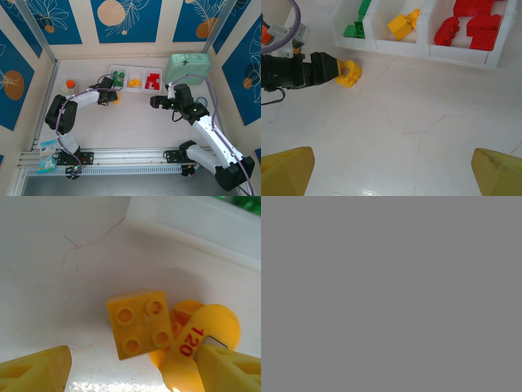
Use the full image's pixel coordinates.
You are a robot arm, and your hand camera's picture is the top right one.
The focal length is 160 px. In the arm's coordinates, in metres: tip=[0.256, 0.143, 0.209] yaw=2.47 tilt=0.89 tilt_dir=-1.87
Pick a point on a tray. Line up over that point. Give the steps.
Tray: at (399, 47)
Spot straight below the gripper: (442, 155)
Error right in the picture ≈ -0.054 m
Error up in the picture ≈ 0.196 m
Picture right, in the arm's axes = (cos(yaw), sin(yaw)) = (cos(2.47), sin(2.47)) = (-0.783, 0.622)
Picture up, in the arm's axes = (-sin(yaw), cos(yaw)) = (-0.622, -0.783)
Move = error right × picture right + error up × picture up = -0.054 × (-0.783, 0.622) + 0.196 × (-0.622, -0.783) = (-0.080, -0.187) m
New position = tip + move = (0.256, 0.143) + (-0.080, -0.187) = (0.176, -0.044) m
Distance to move = √((-0.080)² + (-0.187)²) = 0.203 m
Lined up before the move (within 0.02 m)? 0.203 ≥ 0.02, so no
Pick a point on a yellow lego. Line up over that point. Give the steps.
Yellow lego: at (348, 73)
Spot straight below the gripper: (442, 155)
Error right in the picture ≈ -0.183 m
Error up in the picture ≈ 0.174 m
Picture right, in the arm's axes = (cos(yaw), sin(yaw)) = (cos(2.47), sin(2.47)) = (-0.783, 0.622)
Picture up, in the arm's axes = (-sin(yaw), cos(yaw)) = (-0.622, -0.783)
Move = error right × picture right + error up × picture up = -0.183 × (-0.783, 0.622) + 0.174 × (-0.622, -0.783) = (0.035, -0.250) m
New position = tip + move = (0.256, 0.143) + (0.035, -0.250) = (0.291, -0.107) m
Distance to move = √(0.035² + (-0.250)²) = 0.252 m
Lined up before the move (within 0.02 m)? 0.252 ≥ 0.02, so no
